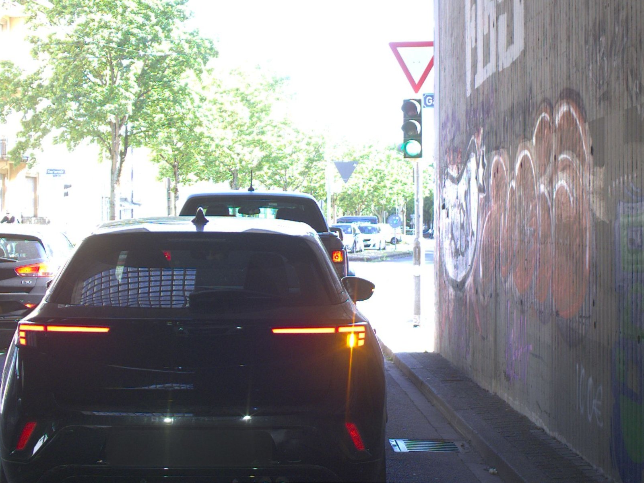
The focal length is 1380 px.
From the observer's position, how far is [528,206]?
10355mm

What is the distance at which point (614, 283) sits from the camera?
25.3ft

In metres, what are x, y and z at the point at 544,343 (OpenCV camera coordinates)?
(1.56, 0.72, 9.71)

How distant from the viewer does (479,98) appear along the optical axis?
12732mm

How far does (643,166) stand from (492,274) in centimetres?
497

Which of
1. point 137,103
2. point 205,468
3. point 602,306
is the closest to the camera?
point 205,468

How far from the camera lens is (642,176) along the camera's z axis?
23.2ft

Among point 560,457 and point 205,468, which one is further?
point 560,457

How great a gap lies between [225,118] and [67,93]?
24.0ft

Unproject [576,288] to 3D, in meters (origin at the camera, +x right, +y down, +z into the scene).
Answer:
(1.60, 0.30, 8.67)

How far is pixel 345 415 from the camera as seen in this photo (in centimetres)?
591

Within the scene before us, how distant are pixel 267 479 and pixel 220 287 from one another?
83 centimetres

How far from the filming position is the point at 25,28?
63144 mm

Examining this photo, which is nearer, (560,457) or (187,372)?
(187,372)

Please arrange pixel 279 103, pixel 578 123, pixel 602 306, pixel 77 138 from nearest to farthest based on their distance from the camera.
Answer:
pixel 602 306
pixel 578 123
pixel 77 138
pixel 279 103

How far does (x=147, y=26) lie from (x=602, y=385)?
156 ft

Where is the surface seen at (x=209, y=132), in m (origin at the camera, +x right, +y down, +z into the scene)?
(-4.92, -4.75, 60.25)

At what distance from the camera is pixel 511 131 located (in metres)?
11.0

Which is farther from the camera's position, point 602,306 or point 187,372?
point 602,306

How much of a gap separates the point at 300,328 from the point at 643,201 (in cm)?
213

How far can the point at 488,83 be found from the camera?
12227 mm

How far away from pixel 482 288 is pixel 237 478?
23.4ft

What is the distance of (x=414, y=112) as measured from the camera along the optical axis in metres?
18.7
